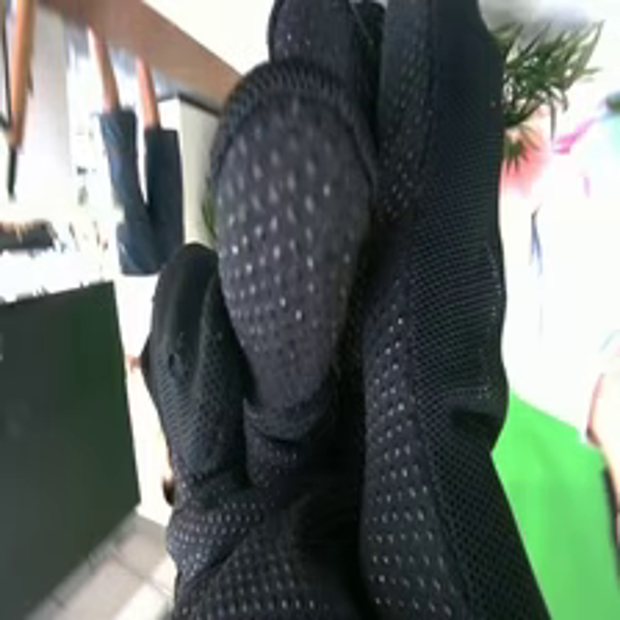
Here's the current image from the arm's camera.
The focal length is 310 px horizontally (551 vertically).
<question>Please tell me the depth of point (70,566) as seen from the camera. Use meters. Digits only.</question>
<answer>0.616</answer>
